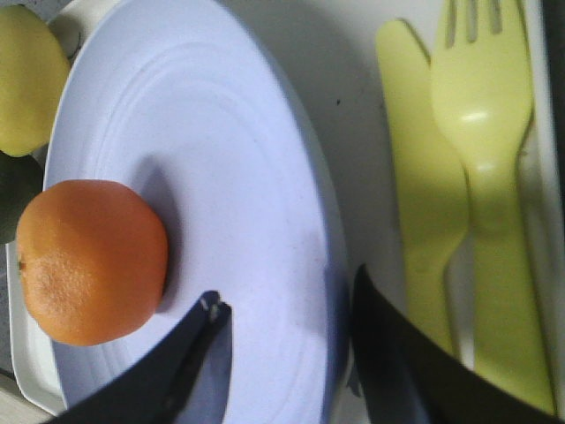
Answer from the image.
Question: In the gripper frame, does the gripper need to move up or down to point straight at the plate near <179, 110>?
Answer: up

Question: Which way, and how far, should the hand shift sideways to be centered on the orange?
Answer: left by 7.7 centimeters

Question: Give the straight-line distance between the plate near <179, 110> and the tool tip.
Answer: 11.7 centimeters

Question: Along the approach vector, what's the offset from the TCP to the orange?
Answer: 5.6 centimeters

